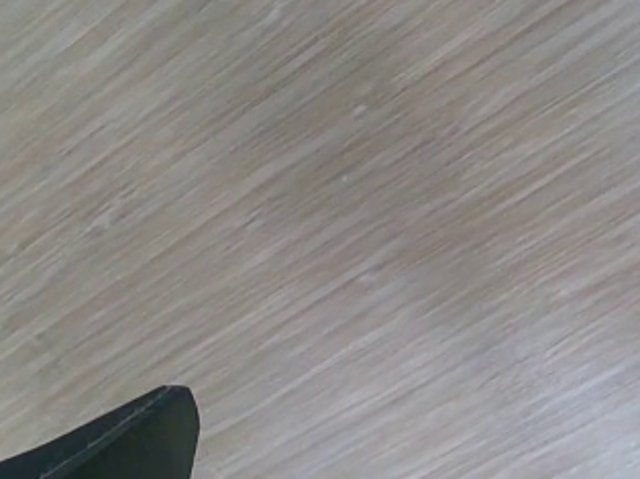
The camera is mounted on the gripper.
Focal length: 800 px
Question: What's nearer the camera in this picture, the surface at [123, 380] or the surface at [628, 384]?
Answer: the surface at [628, 384]

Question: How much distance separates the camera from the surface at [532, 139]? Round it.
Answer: around 0.26m

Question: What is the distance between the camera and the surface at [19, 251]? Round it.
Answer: around 0.31m

